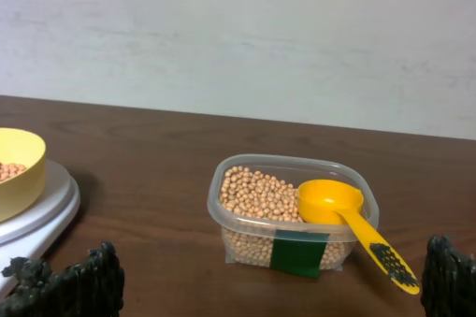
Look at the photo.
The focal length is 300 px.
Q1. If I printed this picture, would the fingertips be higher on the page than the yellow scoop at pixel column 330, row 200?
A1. No.

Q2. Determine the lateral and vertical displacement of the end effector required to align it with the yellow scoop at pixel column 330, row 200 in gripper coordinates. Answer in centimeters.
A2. Move 6.2 cm to the right and 8.5 cm down.

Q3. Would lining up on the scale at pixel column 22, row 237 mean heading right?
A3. No.

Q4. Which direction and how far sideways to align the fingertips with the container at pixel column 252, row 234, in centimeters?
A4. 1.3 cm to the left, approximately.

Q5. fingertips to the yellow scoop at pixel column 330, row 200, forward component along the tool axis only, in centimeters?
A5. The yellow scoop at pixel column 330, row 200 is 18.9 cm ahead.

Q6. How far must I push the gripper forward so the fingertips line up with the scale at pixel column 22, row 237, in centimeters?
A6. 14.9 cm more.

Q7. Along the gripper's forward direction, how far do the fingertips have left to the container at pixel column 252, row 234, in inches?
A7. 5.4 in along the approach axis.

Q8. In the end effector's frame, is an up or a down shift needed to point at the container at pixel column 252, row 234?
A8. To aim directly at the container at pixel column 252, row 234, the end effector must shift, in its own frame, down.

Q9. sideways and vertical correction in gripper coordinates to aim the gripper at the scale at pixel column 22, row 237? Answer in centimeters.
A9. The in-plane displacement from the gripper axis to the scale at pixel column 22, row 237 amounts to 22.2 cm to the left and 10.0 cm down.

